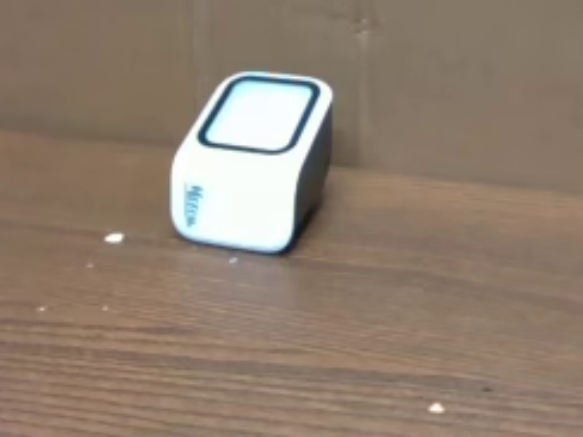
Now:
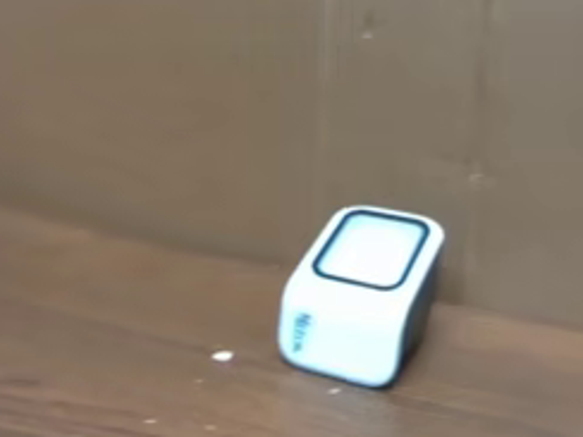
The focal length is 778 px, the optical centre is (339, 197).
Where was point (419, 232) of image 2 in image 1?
[308, 94]
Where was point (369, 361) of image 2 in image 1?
[264, 228]
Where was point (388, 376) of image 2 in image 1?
[285, 241]
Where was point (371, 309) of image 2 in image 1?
[262, 174]
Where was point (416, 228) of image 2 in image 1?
[305, 89]
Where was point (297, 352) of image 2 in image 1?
[191, 226]
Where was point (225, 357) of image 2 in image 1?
[117, 238]
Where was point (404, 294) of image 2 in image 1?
[296, 157]
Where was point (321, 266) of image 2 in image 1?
[207, 136]
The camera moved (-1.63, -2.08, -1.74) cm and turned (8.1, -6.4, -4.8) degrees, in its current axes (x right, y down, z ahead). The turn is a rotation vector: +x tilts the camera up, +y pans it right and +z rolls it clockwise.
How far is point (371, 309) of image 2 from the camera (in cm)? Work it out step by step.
Same point in image 1: (262, 174)
Lens distortion: small
With the camera's turn undone = (262, 174) rotated by (-8.1, 6.4, 4.8) degrees = (347, 281)
Shift in y = 281 - 309 = -28 px
Pixels from centre = 281 - 197 = 84 px
Depth = (focal length × move down - pixels from centre × move ahead) / shift = (778 × (-2.08) - 84 × (-1.74)) / (-28) = (-1618.24 - (-146.16)) / (-28) = -1472.08 / (-28) = 52.6 cm
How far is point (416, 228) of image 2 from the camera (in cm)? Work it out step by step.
Same point in image 1: (305, 89)
Lens distortion: small
With the camera's turn undone = (305, 89) rotated by (-8.1, 6.4, 4.8) degrees = (396, 201)
Shift in y = 201 - 228 = -27 px
Pixels from centre = 201 - 197 = 4 px
Depth = (focal length × move down - pixels from centre × move ahead) / shift = (778 × (-2.08) - 4 × (-1.74)) / (-27) = (-1618.24 - (-6.96)) / (-27) = -1611.28 / (-27) = 59.7 cm
